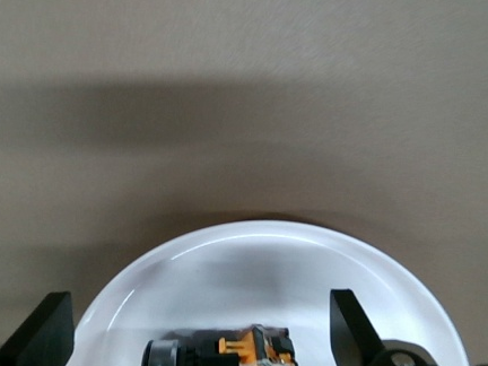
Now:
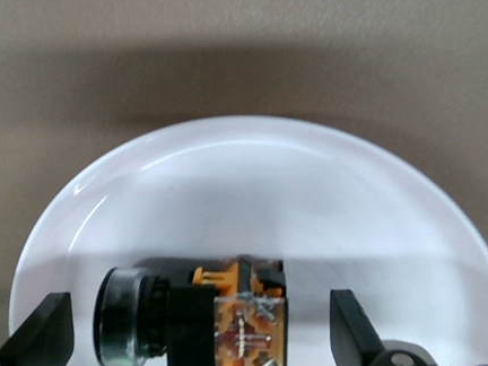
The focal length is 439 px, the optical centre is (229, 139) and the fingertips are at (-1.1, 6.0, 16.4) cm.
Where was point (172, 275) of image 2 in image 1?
[200, 345]
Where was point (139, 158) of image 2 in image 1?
[169, 251]
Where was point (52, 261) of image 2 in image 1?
[94, 337]
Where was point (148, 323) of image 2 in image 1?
out of view
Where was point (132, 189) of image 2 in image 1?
[162, 274]
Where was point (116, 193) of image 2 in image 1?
[148, 279]
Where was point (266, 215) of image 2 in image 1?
[274, 292]
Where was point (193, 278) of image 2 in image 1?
[219, 348]
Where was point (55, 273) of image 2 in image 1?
[97, 348]
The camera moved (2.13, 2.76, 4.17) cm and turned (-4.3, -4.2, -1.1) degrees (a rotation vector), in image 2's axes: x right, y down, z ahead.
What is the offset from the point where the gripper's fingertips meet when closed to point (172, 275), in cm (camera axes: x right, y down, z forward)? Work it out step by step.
Match in image 1: (200, 345)
Lens distortion: small
With the camera's turn undone = (200, 345) rotated by (4.3, 4.2, 1.1) degrees = (229, 305)
Shift in x = 229 - 172 = 57 px
Pixels from centre = 229 - 229 = 0 px
Depth = (focal length · move right - pixels from centre · move ahead) / shift = (439 · 2.13 - 0 · 4.17) / 57 = (935.07 - 0) / 57 = 935.07 / 57 = 16.4 cm
Right of the camera = (x - centre x) · depth / focal length = (172 - 229) · 16.4 / 439 = -2.1 cm
Down from the camera = (y - centre y) · depth / focal length = (275 - 139) · 16.4 / 439 = 5.1 cm
From the fingertips = (right, down, depth) - fingertips = (-2.1, 5.1, 16.4) - (-1.1, 6.0, 16.4) = (-1.0, -0.9, 0.0) cm
If I closed now, would that point be between the fingertips? yes
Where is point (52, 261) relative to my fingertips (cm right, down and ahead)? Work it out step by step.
Match in image 1: (94, 337)
Lens distortion: small
With the camera's turn undone = (94, 337) rotated by (4.3, 4.2, 1.1) degrees = (129, 293)
Shift in x = 129 - 52 = 77 px
Pixels from centre = 129 - 229 = -100 px
Depth = (focal length · move right - pixels from centre · move ahead) / shift = (439 · 2.13 - (-100) · 4.17) / 77 = (935.07 - (-417)) / 77 = 1352.07 / 77 = 17.6 cm
Right of the camera = (x - centre x) · depth / focal length = (52 - 229) · 17.6 / 439 = -7.1 cm
Down from the camera = (y - centre y) · depth / focal length = (261 - 139) · 17.6 / 439 = 4.9 cm
From the fingertips = (right, down, depth) - fingertips = (-7.1, 4.9, 17.6) - (-1.1, 6.0, 16.4) = (-6.0, -1.1, 1.2) cm
If I closed now, would that point be between the fingertips? no
